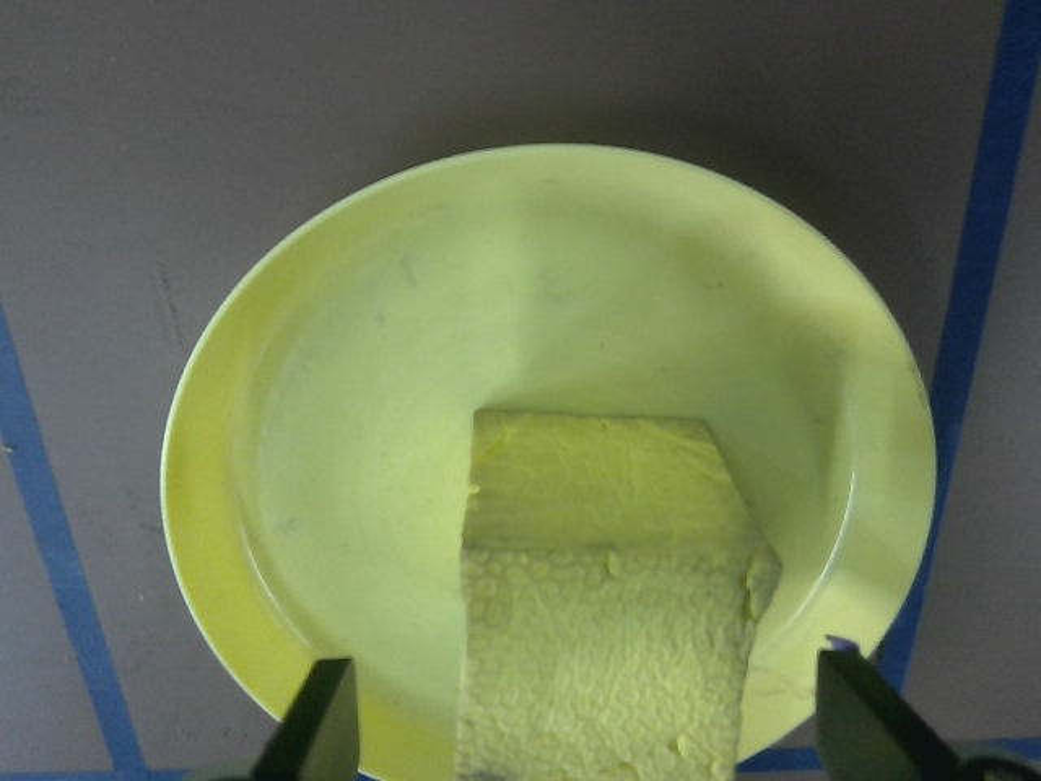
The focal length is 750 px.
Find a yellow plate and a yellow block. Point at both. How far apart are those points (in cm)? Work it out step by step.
Yellow plate: pixel (407, 360), depth ~ 18.2 cm
Yellow block: pixel (604, 651), depth ~ 14.1 cm
Offset across the image ~ 7.1 cm
Depth offset = 18.2 - 14.1 = 4.1 cm
Distance = sqrt(offset across the image**2 + depth offset**2) = sqrt(7.1**2 + 4.1**2) = 8.2 cm
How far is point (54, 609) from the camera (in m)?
0.213
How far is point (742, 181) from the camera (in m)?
0.170
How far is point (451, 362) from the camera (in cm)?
18.3
